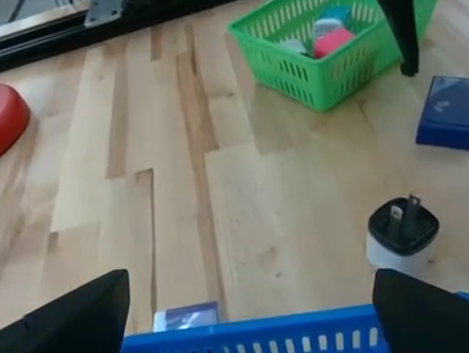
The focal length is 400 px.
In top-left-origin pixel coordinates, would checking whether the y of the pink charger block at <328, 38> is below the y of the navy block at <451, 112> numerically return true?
Yes
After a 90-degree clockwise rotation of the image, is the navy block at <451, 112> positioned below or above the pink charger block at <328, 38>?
Below
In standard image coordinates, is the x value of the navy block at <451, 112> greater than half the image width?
Yes
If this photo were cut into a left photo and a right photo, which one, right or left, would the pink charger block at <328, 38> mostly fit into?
Right
